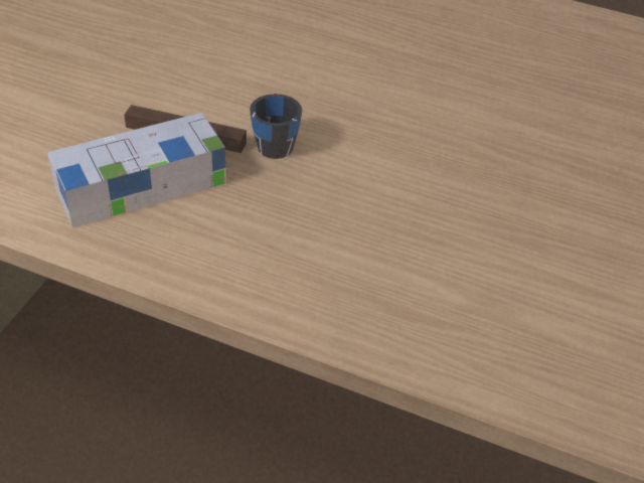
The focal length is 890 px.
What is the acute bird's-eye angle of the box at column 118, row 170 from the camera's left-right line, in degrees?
27
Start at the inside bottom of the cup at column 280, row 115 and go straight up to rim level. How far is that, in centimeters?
4.6
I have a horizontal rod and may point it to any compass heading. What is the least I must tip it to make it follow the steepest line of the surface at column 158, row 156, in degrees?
0
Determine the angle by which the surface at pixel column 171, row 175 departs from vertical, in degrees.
0
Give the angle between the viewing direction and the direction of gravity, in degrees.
45
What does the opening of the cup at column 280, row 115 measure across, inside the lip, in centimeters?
4.9
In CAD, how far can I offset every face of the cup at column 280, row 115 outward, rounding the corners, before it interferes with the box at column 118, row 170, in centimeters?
4.7
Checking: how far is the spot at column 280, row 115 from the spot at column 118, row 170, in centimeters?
21.1
